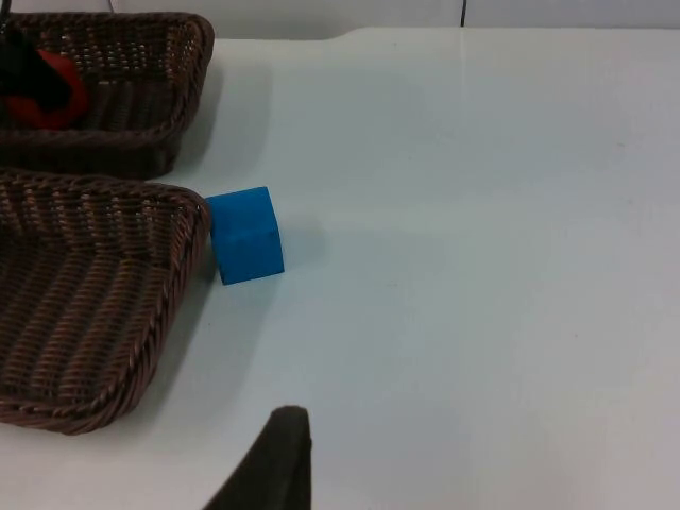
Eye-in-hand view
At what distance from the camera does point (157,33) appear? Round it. About 63 cm.
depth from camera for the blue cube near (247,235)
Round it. About 47 cm.
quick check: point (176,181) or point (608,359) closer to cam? Point (608,359).
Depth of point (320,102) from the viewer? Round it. About 64 cm.
